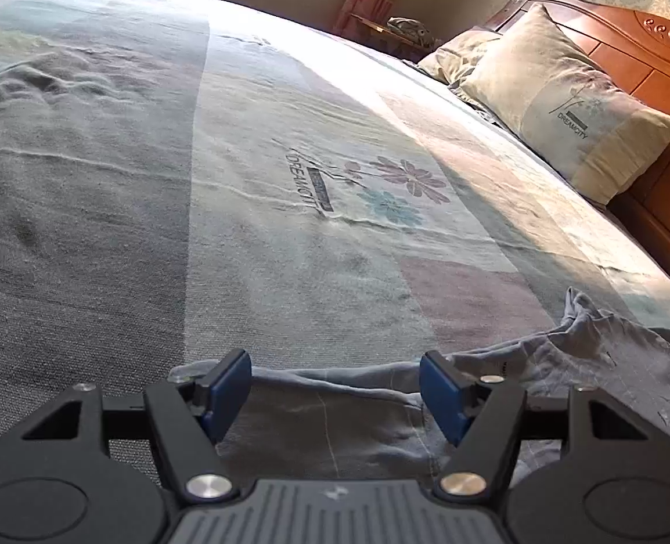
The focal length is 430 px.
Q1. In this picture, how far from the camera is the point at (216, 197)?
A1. The distance between the lens and the point at (216, 197) is 32 cm.

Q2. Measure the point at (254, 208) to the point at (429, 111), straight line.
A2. The point at (254, 208) and the point at (429, 111) are 70 cm apart.

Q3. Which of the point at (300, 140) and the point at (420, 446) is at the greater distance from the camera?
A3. Measured from the camera, the farther of the point at (300, 140) and the point at (420, 446) is the point at (300, 140).

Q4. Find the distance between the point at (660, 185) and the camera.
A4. The estimated depth of the point at (660, 185) from the camera is 91 cm.

